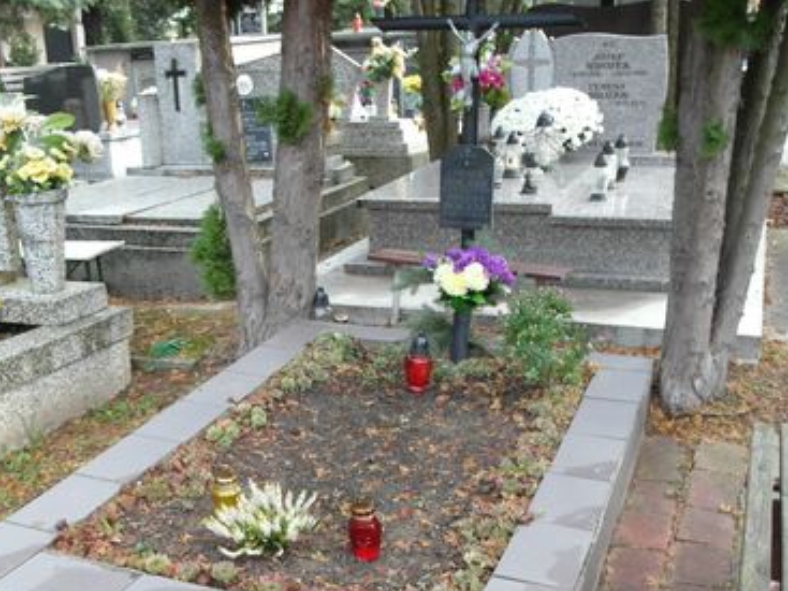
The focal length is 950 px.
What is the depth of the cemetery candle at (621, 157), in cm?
568.8
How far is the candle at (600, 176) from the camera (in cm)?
518.0
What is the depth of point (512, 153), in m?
5.684
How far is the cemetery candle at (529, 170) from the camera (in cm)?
521.0
